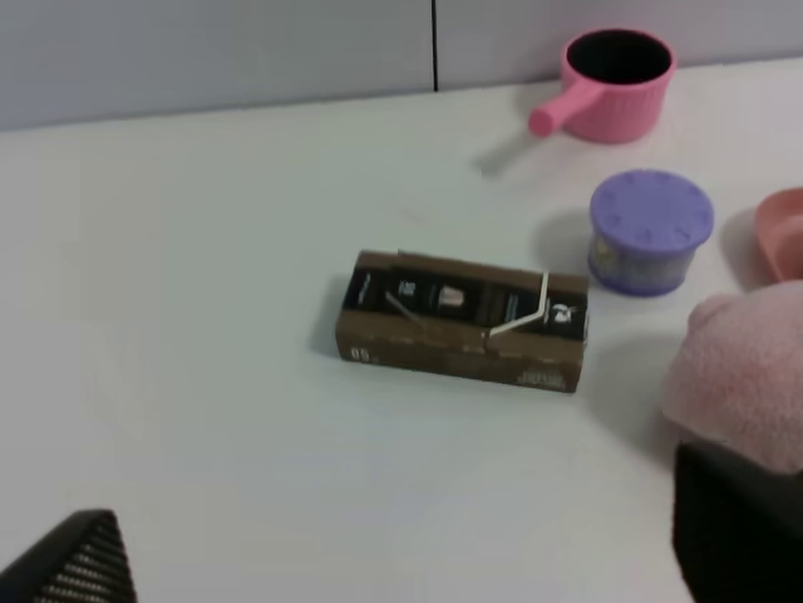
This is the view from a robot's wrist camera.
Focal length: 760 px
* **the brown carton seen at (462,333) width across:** 77 millimetres
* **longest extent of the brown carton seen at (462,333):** 155 millimetres
